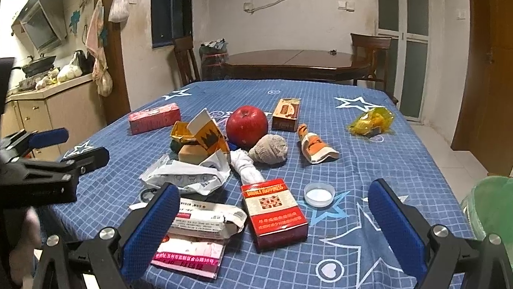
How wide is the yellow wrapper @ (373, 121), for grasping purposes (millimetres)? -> 54 millimetres
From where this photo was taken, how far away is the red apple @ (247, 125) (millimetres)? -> 401 millimetres
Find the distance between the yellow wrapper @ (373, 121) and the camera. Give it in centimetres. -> 44.9 centimetres
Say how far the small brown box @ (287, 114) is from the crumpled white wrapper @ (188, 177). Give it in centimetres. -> 28.1 centimetres
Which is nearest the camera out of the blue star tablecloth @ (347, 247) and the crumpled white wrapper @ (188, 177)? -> the blue star tablecloth
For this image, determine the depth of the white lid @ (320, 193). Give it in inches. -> 11.8 inches
